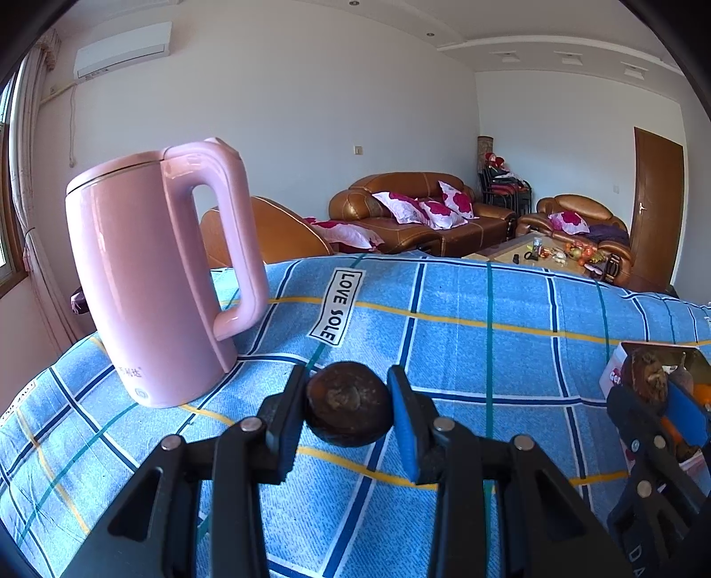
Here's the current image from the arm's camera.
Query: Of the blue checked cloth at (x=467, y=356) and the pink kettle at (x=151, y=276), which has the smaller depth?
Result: The pink kettle is closer.
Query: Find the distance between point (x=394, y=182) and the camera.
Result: Depth: 2.44m.
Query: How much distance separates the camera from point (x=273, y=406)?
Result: I'd say 0.09m.
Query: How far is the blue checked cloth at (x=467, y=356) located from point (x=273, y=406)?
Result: Approximately 0.19m.
